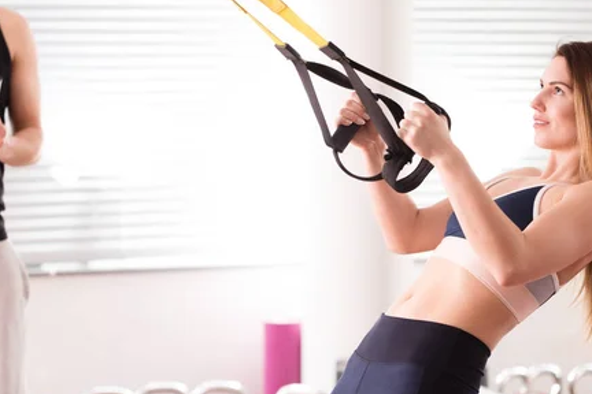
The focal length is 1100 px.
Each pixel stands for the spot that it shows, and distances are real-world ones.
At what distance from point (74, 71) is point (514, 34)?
1726 millimetres

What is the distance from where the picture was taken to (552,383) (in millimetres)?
3057

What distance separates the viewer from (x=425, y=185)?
3618 millimetres

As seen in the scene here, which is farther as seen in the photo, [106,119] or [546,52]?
[106,119]

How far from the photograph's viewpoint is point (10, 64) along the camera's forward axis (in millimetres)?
2691

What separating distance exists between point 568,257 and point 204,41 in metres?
2.64

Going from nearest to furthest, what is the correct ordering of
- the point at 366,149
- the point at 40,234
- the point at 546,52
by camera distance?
the point at 366,149 < the point at 546,52 < the point at 40,234

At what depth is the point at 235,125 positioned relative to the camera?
4258 millimetres

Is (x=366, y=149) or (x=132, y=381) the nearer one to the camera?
(x=366, y=149)

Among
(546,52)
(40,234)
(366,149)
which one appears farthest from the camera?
(40,234)

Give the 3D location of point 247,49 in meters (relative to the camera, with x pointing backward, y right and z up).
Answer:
(-4.26, -0.19, 0.57)

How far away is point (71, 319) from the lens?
4074 millimetres

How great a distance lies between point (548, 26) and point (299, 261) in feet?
5.15

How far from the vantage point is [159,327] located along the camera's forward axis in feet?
13.7

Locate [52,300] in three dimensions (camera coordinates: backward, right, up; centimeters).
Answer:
(-405, -90, -38)

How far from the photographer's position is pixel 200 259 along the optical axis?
4266 millimetres

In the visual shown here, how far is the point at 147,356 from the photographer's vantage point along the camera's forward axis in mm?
4173

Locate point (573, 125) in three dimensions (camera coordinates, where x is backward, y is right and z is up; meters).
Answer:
(-2.03, 0.51, 0.13)

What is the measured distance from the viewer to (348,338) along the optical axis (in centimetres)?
382

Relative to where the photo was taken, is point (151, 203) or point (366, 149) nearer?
point (366, 149)

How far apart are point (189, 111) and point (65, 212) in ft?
2.00

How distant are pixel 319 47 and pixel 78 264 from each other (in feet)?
8.39

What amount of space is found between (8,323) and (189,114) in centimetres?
175
